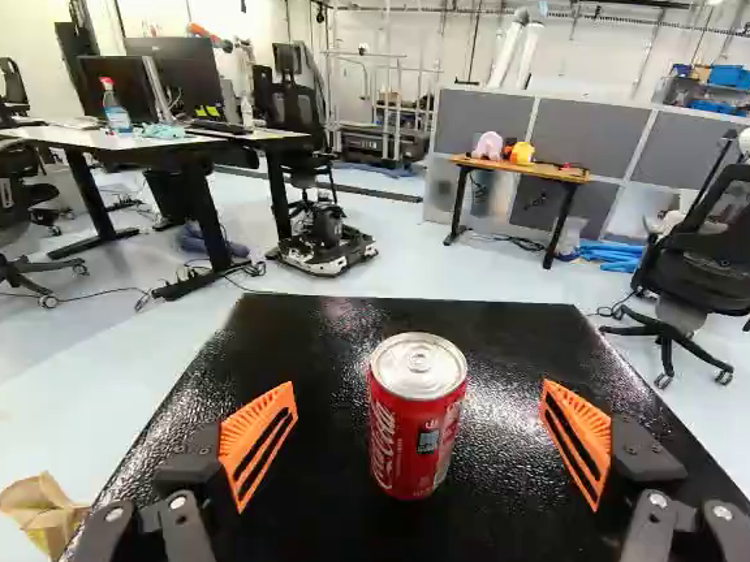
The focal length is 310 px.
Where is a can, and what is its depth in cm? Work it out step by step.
Position in the image: (418, 367)
Edges: (369, 415), (458, 415)
Size in the image = 458 - 369 = 89 px
True size ≈ 5.2 cm
Depth = focal length * true size / size in the image = 310 * 5.2 / 89 = 18.1 cm
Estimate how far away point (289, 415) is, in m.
0.18
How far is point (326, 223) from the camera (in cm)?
210.5
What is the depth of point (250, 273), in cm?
204.8
